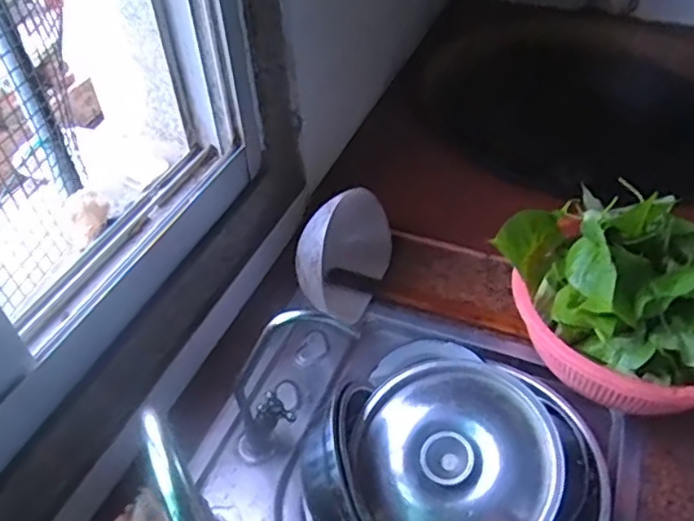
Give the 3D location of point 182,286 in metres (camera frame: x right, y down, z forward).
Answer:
(-0.185, 0.029, 0.685)

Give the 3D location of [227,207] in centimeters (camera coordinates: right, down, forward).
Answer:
(-14.2, -6.4, 72.5)

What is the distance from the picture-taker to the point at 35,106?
62.0 centimetres

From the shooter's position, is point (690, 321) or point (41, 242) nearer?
point (690, 321)

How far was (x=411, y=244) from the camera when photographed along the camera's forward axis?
33.09 inches

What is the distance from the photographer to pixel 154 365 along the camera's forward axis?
0.638m

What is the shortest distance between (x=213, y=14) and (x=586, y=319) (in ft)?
1.564

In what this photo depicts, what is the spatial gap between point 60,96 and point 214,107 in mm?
166

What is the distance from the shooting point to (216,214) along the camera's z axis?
71.1 cm

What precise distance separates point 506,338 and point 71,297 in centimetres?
48.0

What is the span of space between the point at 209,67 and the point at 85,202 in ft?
0.657

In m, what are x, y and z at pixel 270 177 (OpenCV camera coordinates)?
(-0.097, -0.105, 0.773)

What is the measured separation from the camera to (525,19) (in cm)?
129.0

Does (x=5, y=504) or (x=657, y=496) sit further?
(x=657, y=496)

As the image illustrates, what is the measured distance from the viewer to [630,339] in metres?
0.569

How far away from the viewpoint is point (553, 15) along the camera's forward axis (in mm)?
1280

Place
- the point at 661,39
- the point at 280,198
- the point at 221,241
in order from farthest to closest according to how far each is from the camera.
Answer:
the point at 661,39
the point at 280,198
the point at 221,241

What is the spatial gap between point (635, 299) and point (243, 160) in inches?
17.91

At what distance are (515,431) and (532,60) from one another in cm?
94.8

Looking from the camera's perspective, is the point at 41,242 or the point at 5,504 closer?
the point at 5,504

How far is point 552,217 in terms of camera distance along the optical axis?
711mm

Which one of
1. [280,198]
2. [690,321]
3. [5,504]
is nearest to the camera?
[5,504]

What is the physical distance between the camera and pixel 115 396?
589mm
